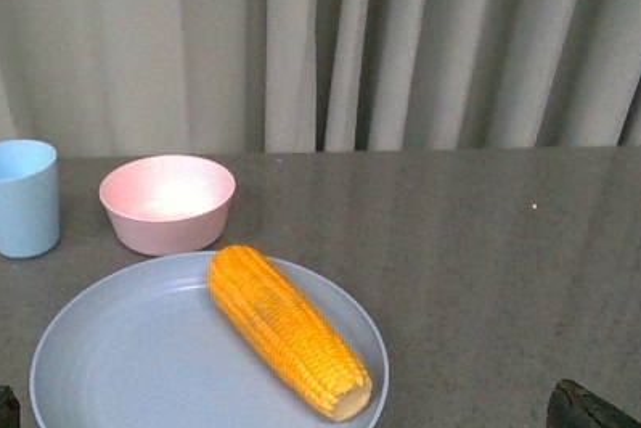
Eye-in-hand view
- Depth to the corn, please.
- 417 mm
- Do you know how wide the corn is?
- 46 mm
